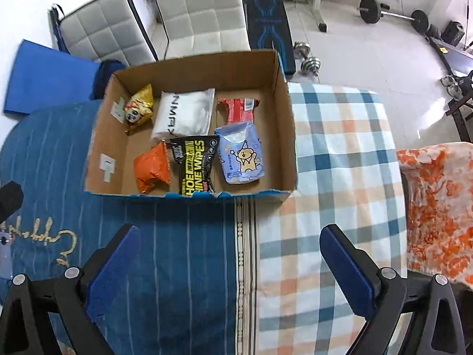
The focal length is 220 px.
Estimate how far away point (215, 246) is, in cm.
36.1
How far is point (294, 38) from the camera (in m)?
1.411
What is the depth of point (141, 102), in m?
0.414
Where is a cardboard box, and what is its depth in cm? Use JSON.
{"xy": [241, 74], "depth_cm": 40.4}
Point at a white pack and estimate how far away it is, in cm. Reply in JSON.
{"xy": [184, 114], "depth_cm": 38.1}
